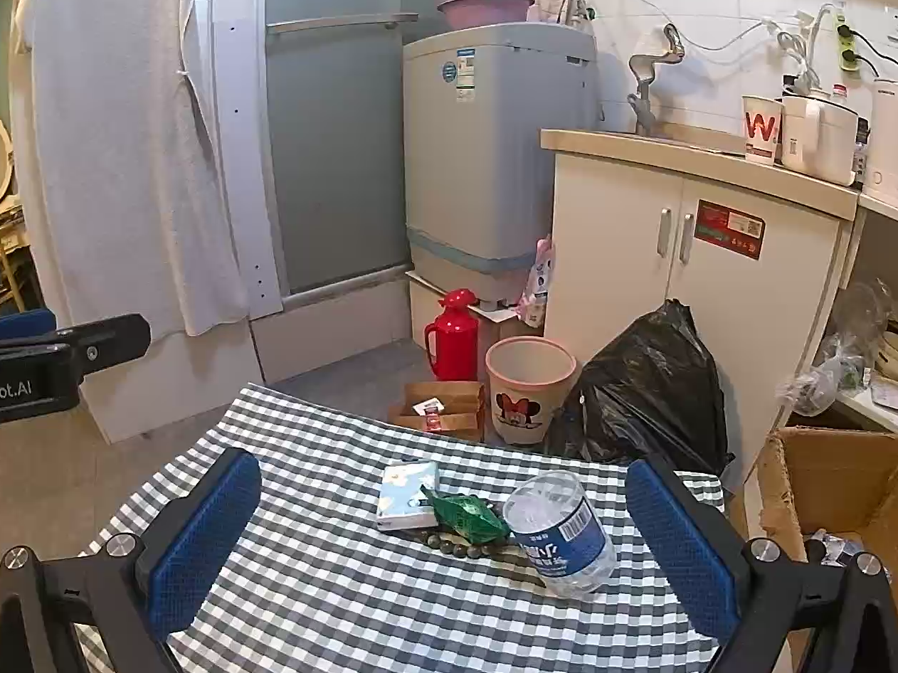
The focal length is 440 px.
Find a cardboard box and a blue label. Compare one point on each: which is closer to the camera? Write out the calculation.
Cardboard box: at (463, 418), depth ≈ 90.3 cm
Blue label: at (561, 550), depth ≈ 26.8 cm
Depths: 26.8 < 90.3
Answer: blue label
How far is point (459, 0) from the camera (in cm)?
105.2
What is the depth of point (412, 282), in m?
1.548
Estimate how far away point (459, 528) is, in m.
0.332
